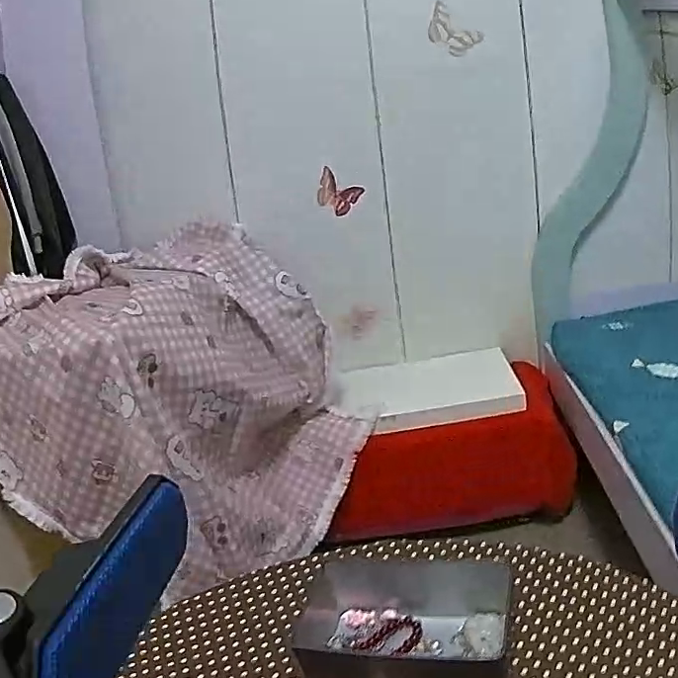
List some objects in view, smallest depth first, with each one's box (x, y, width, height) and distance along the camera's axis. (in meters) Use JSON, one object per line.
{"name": "red fabric stool", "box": [327, 362, 250, 180], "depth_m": 1.437}
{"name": "white flat box", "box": [333, 348, 194, 85], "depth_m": 1.517}

